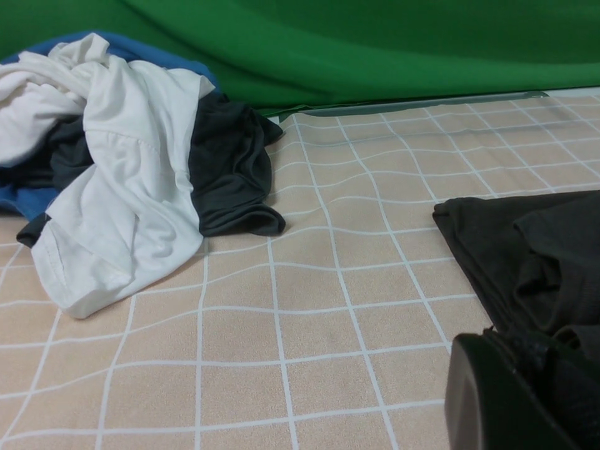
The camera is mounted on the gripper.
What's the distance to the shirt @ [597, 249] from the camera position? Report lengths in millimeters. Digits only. 361
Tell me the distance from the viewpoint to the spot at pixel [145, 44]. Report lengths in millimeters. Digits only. 550
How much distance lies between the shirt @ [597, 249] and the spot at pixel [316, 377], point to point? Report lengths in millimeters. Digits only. 196
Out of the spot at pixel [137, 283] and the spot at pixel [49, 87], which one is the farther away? spot at pixel [49, 87]
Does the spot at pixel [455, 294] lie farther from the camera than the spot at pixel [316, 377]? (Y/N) Y
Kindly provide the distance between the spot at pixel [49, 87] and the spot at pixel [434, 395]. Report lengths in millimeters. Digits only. 380
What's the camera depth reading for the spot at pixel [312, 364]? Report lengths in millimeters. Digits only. 315
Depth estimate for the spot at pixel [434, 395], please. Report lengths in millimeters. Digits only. 294
